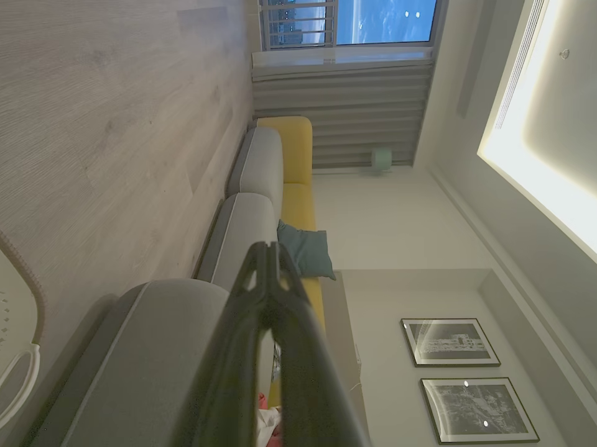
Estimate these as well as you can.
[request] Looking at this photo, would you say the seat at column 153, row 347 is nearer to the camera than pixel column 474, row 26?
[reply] yes
